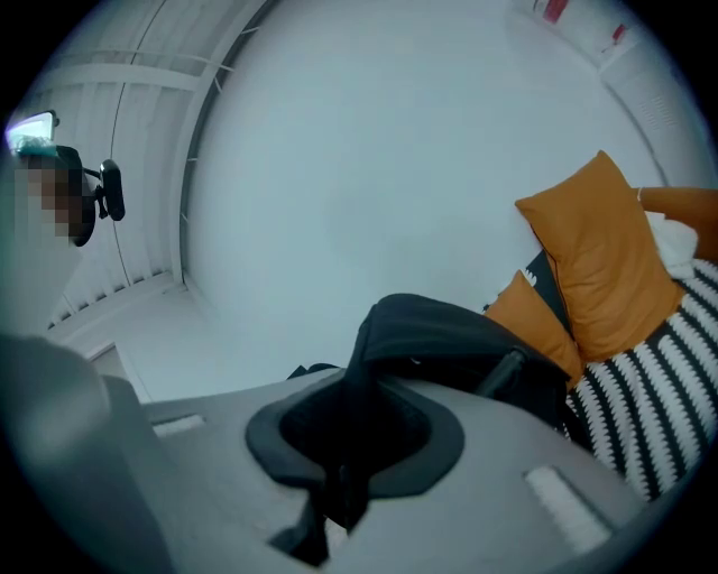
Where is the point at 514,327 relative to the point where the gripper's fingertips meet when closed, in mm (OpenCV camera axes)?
(421, 57, 248)

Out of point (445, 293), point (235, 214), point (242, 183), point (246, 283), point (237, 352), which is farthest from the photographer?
point (237, 352)

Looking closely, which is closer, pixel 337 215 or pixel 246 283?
pixel 337 215

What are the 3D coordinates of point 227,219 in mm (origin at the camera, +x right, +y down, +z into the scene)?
(-875, -448, 906)

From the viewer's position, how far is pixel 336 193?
23.89 inches

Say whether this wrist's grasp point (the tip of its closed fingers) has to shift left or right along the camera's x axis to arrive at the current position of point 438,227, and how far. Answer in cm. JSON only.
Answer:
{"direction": "right", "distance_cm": 26.9}

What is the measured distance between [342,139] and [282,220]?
1.477ft

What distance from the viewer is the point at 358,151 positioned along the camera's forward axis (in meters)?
0.519

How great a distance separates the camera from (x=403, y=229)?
0.568m

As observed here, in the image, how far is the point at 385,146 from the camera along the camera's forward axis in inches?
18.95

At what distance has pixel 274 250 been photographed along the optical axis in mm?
830

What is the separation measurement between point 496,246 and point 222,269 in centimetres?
166.3

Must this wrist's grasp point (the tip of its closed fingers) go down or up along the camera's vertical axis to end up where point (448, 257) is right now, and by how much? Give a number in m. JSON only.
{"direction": "up", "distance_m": 0.155}

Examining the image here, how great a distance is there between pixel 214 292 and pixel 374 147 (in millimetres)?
1716

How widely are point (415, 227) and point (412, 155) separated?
0.805 ft

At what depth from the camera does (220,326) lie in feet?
4.938

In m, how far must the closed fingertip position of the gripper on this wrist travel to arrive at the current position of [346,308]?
0.681

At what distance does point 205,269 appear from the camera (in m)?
1.256

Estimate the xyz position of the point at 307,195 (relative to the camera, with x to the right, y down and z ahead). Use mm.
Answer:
(-221, -389, 653)

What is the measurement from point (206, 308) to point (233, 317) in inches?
23.08

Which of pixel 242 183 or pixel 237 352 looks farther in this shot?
pixel 237 352

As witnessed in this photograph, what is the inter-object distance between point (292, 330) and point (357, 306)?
1.696 feet

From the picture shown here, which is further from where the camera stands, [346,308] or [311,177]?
[346,308]

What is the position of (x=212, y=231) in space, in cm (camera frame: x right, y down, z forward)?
(-113.2, -42.7, 102.6)

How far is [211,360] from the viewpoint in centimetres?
126.3

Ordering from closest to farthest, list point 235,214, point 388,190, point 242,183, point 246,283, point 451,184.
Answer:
1. point 451,184
2. point 388,190
3. point 242,183
4. point 235,214
5. point 246,283

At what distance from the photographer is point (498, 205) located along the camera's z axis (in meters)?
0.418
